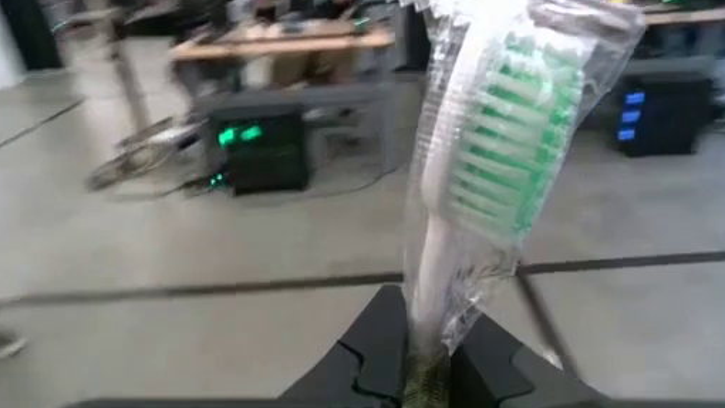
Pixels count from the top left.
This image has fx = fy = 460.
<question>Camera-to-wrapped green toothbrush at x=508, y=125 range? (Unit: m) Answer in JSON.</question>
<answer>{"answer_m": 0.07}</answer>
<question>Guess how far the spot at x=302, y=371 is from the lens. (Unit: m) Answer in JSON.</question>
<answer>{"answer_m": 1.60}</answer>
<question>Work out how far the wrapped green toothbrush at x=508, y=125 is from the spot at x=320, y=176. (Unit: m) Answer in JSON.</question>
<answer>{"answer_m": 2.96}</answer>
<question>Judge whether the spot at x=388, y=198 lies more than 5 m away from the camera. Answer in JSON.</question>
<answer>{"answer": false}</answer>
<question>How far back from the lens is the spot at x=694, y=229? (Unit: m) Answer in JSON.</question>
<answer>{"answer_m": 2.23}</answer>
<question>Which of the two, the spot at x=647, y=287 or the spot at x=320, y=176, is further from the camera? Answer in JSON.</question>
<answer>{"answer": "spot at x=320, y=176"}</answer>
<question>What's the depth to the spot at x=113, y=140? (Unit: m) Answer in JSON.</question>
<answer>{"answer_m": 3.77}</answer>
